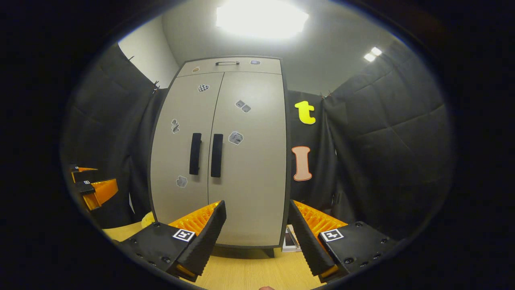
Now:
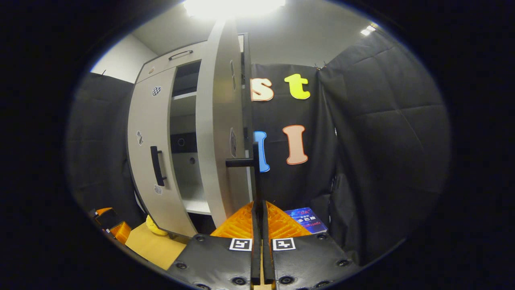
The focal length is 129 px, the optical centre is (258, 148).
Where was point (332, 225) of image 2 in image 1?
hidden
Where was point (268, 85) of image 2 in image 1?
hidden
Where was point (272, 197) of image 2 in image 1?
hidden
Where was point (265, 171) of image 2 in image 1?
hidden
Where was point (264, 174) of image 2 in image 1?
hidden
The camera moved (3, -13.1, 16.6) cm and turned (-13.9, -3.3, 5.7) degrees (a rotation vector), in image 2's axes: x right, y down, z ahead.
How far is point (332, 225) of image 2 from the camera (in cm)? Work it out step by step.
Same point in image 1: hidden, so can't triangulate
Estimated depth ≈ 37.6 cm
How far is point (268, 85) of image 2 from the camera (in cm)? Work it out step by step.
Same point in image 1: hidden, so can't triangulate
Estimated depth ≈ 43.4 cm
